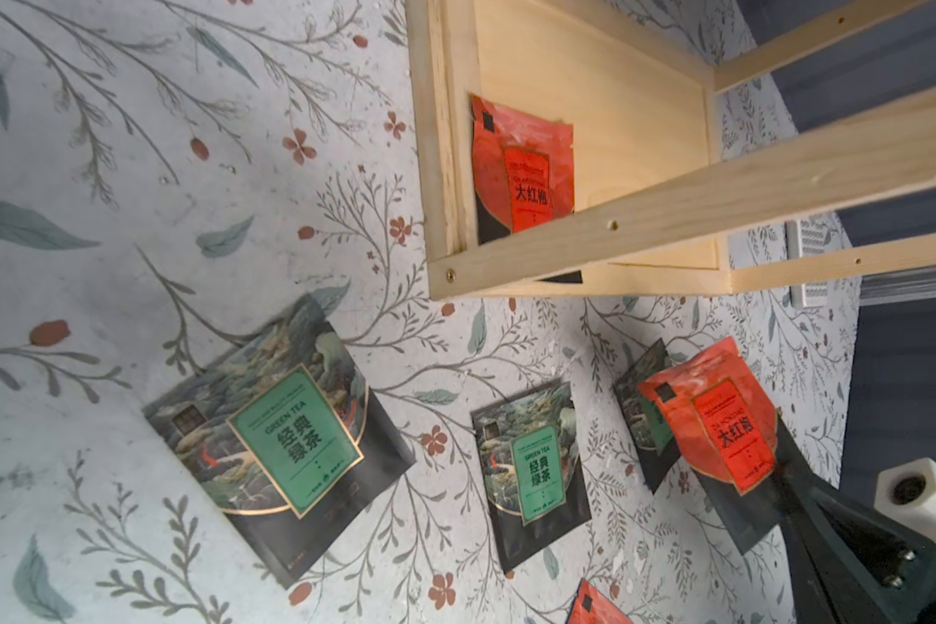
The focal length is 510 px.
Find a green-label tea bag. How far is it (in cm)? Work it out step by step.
Position in the image: (536, 448)
Endpoints: (532, 431), (545, 513)
Size in pixels = √((545 - 532)² + (513 - 431)²) = 83 px
Physical size ≈ 4.9 cm
Depth = focal length × physical size / size in pixels = 510 × 4.9 / 83 = 30.1 cm
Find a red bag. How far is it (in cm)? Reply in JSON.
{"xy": [707, 394], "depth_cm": 26.1}
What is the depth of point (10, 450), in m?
0.164
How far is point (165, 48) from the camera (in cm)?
19.6
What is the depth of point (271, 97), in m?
0.221
